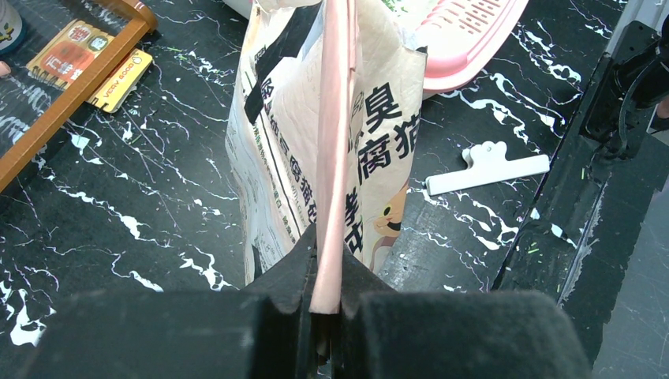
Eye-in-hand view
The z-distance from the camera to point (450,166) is 387 mm.
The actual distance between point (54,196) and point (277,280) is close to 367 mm.
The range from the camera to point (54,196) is 340 mm.
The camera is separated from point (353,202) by 161 mm.
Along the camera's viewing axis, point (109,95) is 361 mm out.
